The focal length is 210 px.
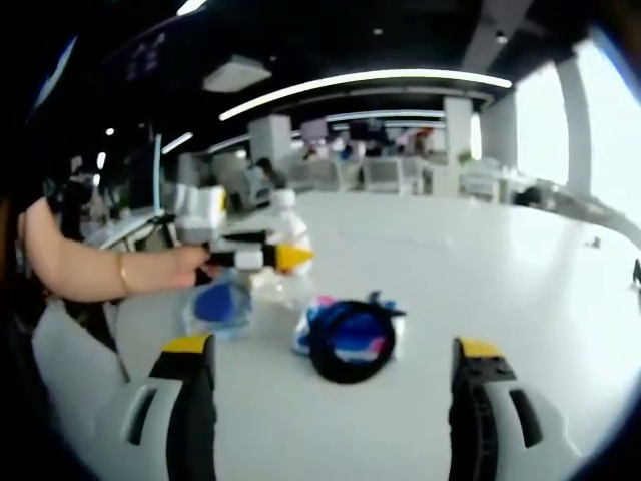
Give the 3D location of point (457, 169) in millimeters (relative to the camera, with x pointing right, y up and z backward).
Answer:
(1781, 1062, -2475)

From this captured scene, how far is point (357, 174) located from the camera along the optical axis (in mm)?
2576

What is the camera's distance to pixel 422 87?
11.734ft

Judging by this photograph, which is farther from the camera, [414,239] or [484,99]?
[484,99]

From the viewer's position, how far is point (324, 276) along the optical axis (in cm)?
40.7

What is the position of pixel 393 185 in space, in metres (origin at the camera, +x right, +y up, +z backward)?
(0.711, 0.674, -2.273)

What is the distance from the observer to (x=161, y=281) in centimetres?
21.2

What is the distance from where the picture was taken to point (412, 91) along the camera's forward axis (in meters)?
3.853

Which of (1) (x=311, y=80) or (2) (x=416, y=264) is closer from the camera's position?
(2) (x=416, y=264)

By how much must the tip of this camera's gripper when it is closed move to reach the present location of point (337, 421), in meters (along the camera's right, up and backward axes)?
(-0.005, -0.117, -0.029)

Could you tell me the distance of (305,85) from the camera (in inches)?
126.50

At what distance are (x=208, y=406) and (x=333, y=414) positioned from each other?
0.525 ft

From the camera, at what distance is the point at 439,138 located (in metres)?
4.550

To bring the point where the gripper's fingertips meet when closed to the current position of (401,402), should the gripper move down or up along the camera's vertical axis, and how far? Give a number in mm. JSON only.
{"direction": "down", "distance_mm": 106}

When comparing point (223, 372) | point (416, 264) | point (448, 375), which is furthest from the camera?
point (416, 264)

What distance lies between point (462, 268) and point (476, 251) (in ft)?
0.344

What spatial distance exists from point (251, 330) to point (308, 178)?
8.790 feet

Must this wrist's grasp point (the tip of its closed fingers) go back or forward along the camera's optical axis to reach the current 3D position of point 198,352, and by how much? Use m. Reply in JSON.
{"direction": "back", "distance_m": 0.052}

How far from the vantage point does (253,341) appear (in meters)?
0.261

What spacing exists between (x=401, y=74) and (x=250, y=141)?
13.469 ft

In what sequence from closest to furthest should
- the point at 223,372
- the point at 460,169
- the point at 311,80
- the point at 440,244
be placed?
1. the point at 223,372
2. the point at 440,244
3. the point at 460,169
4. the point at 311,80

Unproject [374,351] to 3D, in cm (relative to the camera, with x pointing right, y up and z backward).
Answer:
(5.3, -12.8, -23.2)

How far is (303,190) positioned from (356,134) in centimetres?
131.6

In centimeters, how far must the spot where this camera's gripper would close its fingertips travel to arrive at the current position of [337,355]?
12.0

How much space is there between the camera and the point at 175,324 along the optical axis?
0.282 meters

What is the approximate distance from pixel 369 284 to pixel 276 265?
175 millimetres
